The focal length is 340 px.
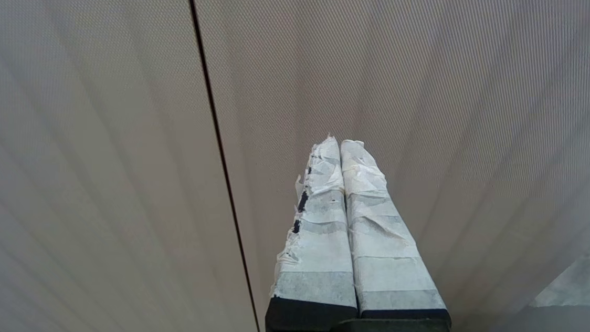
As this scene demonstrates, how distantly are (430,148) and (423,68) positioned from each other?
74 mm

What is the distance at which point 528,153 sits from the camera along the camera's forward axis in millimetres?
278

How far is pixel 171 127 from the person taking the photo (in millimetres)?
265

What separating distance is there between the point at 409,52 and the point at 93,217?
32.4cm

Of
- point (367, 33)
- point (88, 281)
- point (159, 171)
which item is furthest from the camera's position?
point (88, 281)

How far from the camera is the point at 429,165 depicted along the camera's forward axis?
0.29 m

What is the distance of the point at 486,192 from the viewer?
0.31 meters

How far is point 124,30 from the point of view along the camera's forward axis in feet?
0.71

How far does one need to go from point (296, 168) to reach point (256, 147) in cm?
4.0

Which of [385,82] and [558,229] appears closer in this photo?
[385,82]

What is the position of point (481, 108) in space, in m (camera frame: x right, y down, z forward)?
(0.140, -0.043, 0.250)

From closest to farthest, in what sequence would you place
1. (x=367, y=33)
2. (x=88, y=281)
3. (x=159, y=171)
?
(x=367, y=33) → (x=159, y=171) → (x=88, y=281)

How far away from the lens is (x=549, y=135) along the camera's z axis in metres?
0.27

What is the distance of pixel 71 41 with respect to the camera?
0.737 feet

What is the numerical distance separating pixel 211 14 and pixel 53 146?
7.00 inches

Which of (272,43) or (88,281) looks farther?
(88,281)

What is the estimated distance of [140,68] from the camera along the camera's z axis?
0.23 m

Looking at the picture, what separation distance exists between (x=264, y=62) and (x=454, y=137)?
16.0 centimetres

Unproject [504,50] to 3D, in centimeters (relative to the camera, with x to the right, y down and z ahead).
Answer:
(14.0, -7.7, 22.0)

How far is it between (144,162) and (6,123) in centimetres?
10.3

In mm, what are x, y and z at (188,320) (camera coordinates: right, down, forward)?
(-165, 240, 532)

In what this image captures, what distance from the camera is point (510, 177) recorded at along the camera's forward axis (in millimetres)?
297

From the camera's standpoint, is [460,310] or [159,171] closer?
[159,171]
